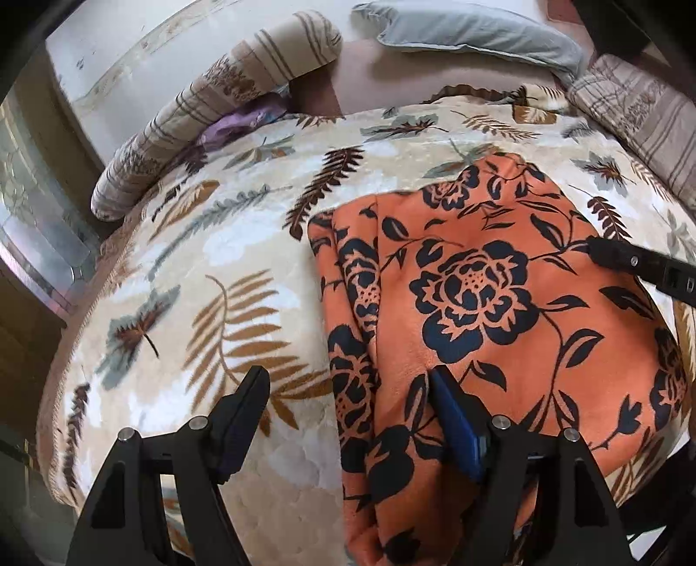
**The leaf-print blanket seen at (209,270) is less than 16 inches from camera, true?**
Yes

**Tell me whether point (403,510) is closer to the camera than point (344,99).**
Yes

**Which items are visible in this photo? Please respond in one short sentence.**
A folded floral fabric item, a bed with a patterned cover, several pillows and black gripper fingers are visible.

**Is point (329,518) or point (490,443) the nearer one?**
Point (490,443)

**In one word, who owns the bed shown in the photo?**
Unknown

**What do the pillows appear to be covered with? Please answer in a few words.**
Woven fabric

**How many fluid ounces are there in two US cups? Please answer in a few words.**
Sixteen US fluid ounces

